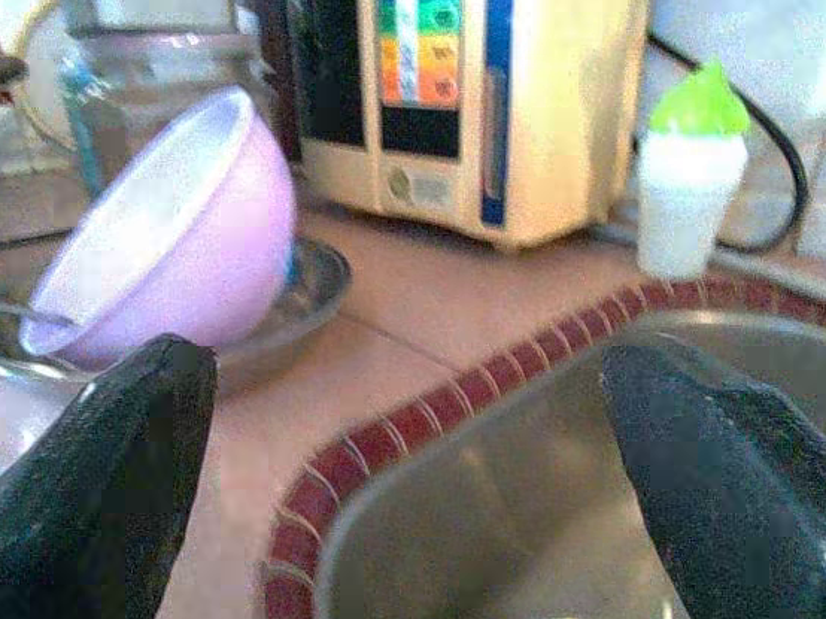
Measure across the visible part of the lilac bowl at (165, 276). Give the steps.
Physical size ≈ 11.3 cm
Endpoints: (92, 367), (275, 141)
Size in pixels = sqrt((275 - 92)^2 + (367 - 141)^2) = 291 px
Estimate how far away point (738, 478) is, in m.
0.066
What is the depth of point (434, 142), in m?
0.369
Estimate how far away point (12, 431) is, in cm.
24.0
